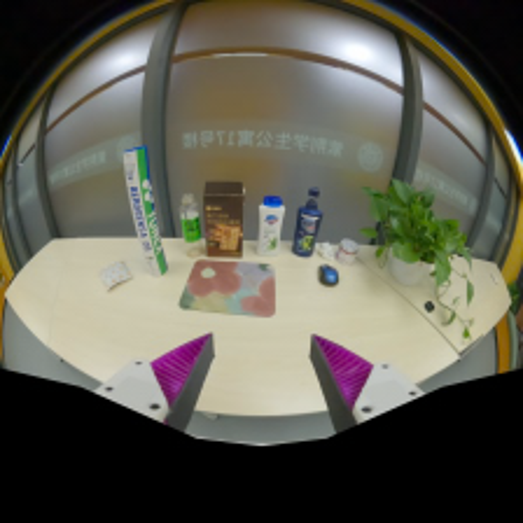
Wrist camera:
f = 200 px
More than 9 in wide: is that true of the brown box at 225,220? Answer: Nope
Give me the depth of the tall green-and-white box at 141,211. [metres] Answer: 0.442 m
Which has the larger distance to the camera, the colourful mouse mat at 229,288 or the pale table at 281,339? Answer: The colourful mouse mat
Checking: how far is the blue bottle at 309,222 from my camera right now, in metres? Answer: 0.620 m
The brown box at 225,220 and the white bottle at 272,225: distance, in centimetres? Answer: 14.2 cm
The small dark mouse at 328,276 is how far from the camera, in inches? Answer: 23.0 in
